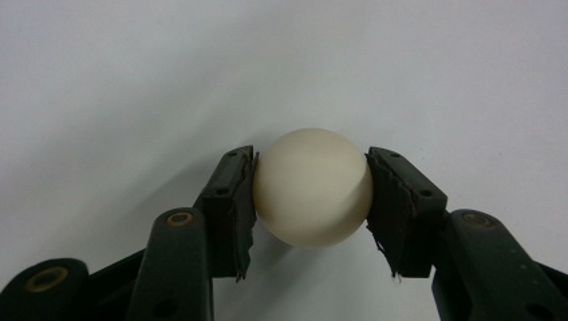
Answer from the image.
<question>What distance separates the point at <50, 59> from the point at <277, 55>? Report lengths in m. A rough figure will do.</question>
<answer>0.10</answer>
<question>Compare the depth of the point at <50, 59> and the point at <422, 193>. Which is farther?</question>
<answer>point at <50, 59></answer>
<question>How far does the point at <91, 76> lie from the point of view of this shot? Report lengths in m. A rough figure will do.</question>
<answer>0.13</answer>
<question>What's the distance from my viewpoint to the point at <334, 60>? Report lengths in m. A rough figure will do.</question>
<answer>0.14</answer>
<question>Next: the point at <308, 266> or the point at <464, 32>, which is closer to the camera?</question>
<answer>point at <308, 266></answer>
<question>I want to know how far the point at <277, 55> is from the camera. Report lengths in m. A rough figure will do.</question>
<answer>0.14</answer>
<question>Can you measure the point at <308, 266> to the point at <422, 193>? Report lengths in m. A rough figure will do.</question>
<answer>0.07</answer>
